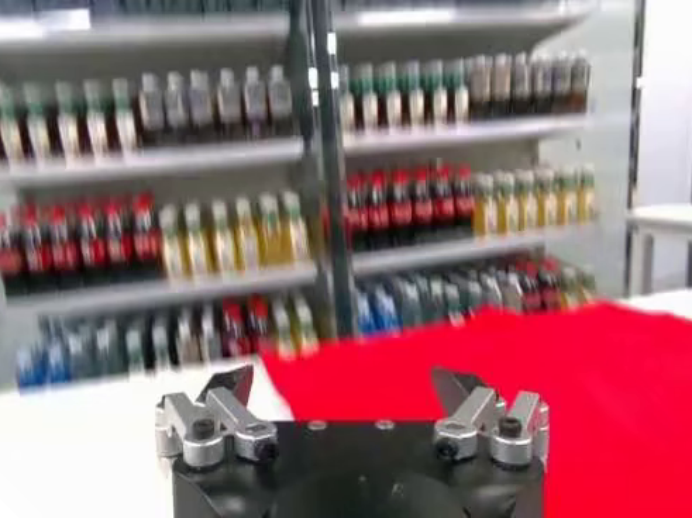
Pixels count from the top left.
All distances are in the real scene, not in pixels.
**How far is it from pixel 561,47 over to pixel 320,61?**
40.3 inches

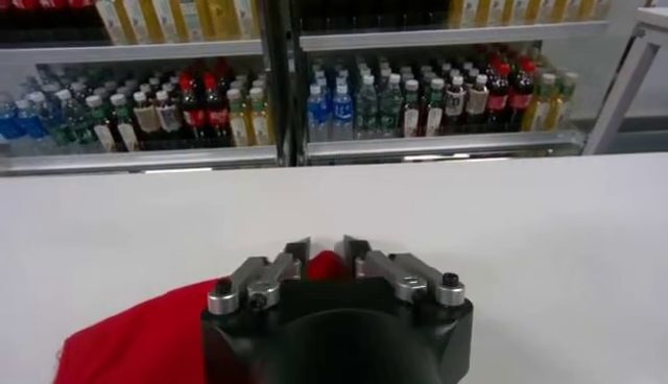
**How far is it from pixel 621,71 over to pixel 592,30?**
6.0 inches

